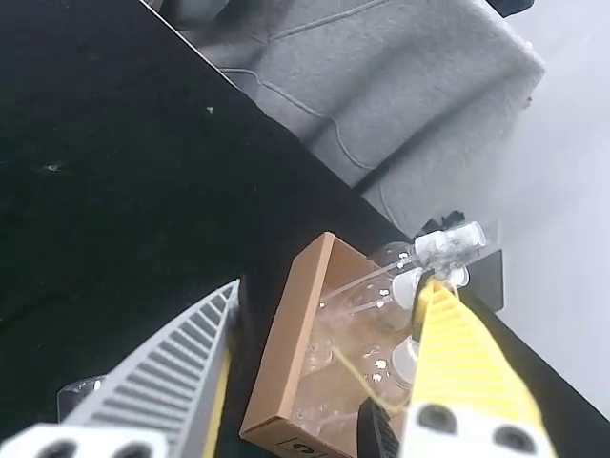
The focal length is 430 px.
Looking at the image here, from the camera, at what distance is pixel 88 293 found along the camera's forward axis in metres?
0.271

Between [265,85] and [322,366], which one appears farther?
[265,85]

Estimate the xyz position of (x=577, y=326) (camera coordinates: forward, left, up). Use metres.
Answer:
(1.056, -0.692, -0.250)

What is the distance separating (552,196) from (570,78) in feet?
1.747

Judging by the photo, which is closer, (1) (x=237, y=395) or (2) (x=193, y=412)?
(2) (x=193, y=412)

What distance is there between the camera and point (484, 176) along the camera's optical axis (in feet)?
6.087

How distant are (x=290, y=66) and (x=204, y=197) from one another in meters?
0.342

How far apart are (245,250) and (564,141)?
1.565m

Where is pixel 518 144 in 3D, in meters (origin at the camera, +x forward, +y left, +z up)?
(1.746, -0.902, 0.321)

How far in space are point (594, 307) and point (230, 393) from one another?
108.3 cm

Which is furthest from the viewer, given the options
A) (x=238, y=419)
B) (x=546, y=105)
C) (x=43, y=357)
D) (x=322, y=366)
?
(x=546, y=105)

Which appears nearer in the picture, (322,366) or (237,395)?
(237,395)

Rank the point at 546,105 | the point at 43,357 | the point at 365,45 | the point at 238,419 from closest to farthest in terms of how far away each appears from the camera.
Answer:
the point at 43,357, the point at 238,419, the point at 365,45, the point at 546,105

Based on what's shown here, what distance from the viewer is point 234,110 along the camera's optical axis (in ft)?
1.470

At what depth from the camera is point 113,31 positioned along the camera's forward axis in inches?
16.13

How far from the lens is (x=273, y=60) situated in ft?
2.106

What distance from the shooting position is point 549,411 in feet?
1.575

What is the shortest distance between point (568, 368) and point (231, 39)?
3.326 feet

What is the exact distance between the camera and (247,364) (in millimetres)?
305

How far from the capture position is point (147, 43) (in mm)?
426

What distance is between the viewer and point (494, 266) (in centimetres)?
151.2

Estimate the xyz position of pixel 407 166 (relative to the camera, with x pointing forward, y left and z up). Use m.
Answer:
(0.634, -0.166, 0.085)

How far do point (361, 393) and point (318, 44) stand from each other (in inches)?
18.18
